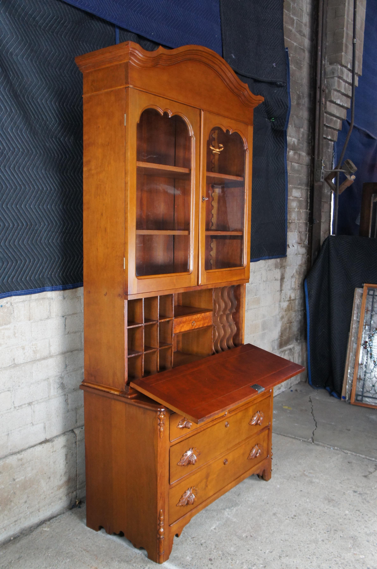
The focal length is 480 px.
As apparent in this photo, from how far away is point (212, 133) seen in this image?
8.04ft

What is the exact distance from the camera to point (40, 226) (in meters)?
2.26

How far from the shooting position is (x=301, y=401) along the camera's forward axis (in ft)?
14.0

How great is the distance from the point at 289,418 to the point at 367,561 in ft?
5.46

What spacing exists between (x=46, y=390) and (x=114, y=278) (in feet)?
2.47

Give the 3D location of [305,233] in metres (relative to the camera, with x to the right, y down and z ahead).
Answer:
(1.14, -0.49, 4.66)

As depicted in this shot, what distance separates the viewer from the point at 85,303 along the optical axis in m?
2.26

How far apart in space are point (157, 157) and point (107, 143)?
0.24m

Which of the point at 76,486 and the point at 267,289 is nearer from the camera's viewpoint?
the point at 76,486

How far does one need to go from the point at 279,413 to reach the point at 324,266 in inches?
57.7

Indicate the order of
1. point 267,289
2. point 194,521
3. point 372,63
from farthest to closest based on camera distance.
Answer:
point 372,63 → point 267,289 → point 194,521

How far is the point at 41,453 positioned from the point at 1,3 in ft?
6.75

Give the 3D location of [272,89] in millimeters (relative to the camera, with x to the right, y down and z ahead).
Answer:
(674, -1566, 3855)

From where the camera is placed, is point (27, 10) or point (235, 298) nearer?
point (27, 10)

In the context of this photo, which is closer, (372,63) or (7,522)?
(7,522)

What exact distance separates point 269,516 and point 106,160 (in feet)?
6.53

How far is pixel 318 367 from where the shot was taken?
15.1 feet

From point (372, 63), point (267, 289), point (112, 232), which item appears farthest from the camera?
point (372, 63)

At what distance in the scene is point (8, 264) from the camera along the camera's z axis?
2.14 m

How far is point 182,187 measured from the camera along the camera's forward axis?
7.59 feet

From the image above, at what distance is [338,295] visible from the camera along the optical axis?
4.45 meters

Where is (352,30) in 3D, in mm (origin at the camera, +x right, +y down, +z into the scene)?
(1543, -2392, 4523)

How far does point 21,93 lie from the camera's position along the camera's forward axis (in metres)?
2.13
